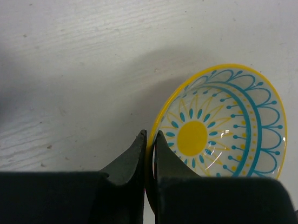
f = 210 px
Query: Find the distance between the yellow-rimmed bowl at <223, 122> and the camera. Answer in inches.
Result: 7.0 inches
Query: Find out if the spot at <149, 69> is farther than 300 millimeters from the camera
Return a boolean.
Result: False
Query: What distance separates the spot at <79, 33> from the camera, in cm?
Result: 15.1 centimeters
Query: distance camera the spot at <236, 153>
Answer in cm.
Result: 18.2 centimeters
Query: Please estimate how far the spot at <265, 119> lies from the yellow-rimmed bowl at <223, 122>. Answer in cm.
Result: 3.3 centimeters
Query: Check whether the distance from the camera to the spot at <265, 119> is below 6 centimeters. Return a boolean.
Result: False
